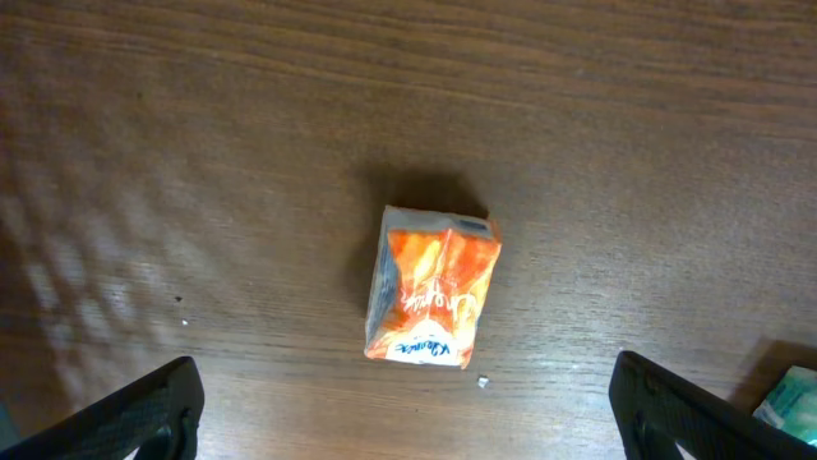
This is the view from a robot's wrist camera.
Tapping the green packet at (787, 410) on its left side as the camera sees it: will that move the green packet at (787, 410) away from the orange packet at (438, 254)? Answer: Yes
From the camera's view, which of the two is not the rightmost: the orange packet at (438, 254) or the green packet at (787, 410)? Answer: The orange packet
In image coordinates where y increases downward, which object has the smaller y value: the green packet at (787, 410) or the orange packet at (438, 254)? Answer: The orange packet
